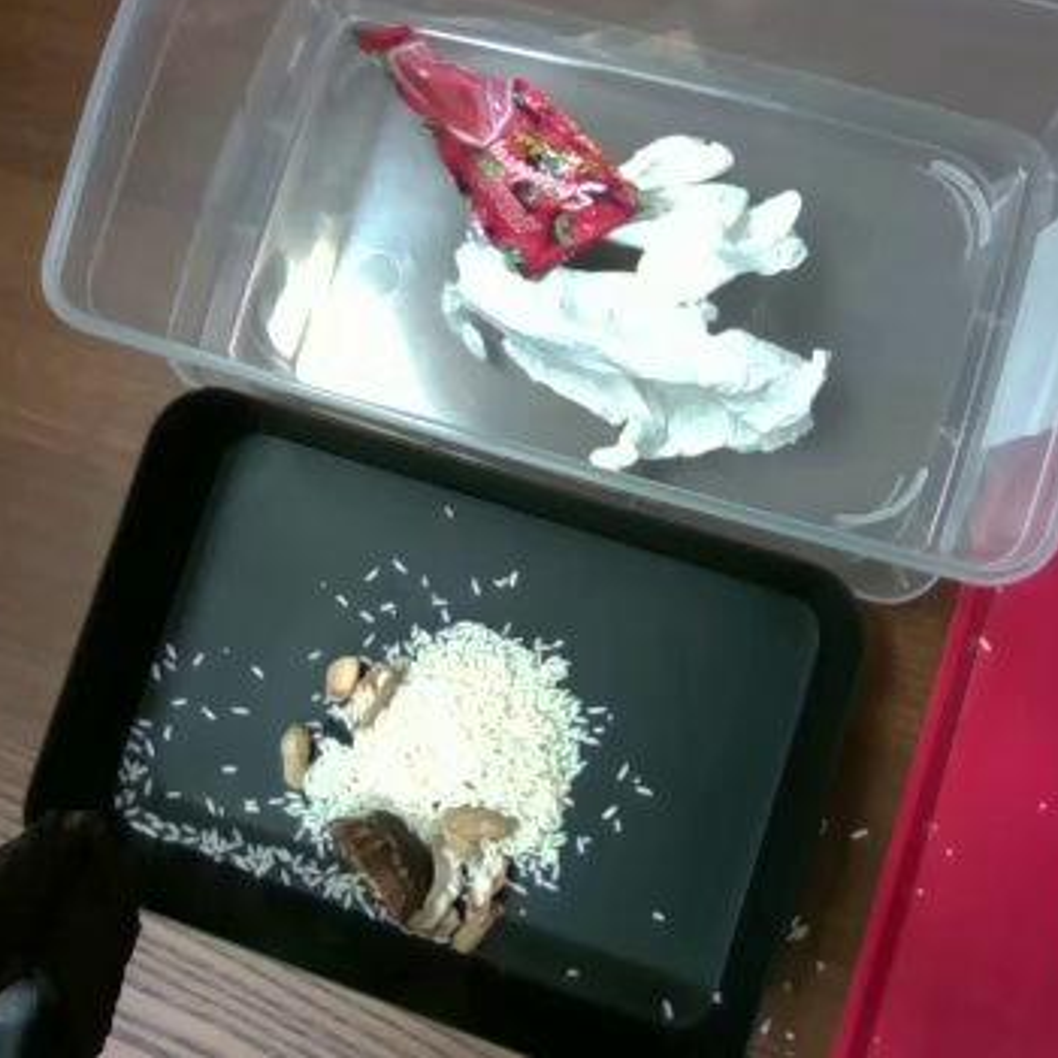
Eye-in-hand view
From the image, the width of the red wrapper is estimated at 1.8 inches.
The photo places the red wrapper at a depth of 14.2 inches.
The estimated distance from the black tray at (282, 503) to the red wrapper at (551, 197) is 6.3 inches.
